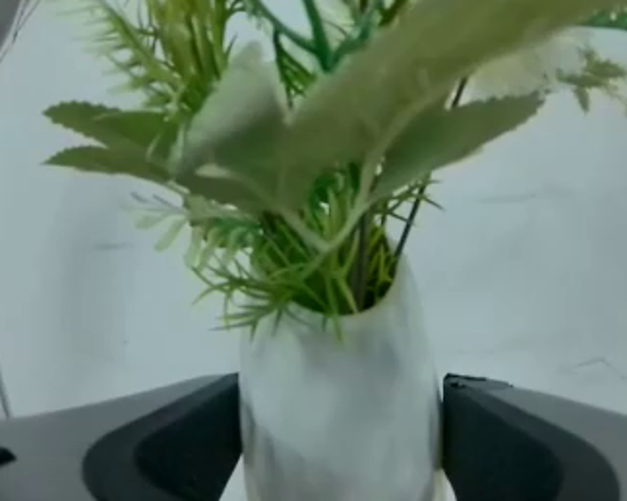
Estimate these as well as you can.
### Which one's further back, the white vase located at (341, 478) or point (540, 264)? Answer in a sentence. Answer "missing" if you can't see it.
I'd go with point (540, 264).

